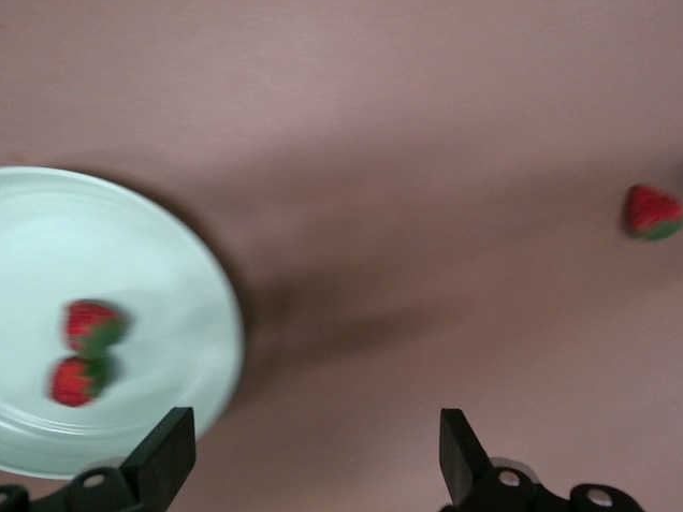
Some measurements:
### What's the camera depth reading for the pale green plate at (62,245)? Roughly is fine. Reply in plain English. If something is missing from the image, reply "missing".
The distance from the camera to the pale green plate at (62,245) is 243 millimetres.

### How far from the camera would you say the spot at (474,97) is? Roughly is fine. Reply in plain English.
The image puts the spot at (474,97) at a depth of 253 millimetres.

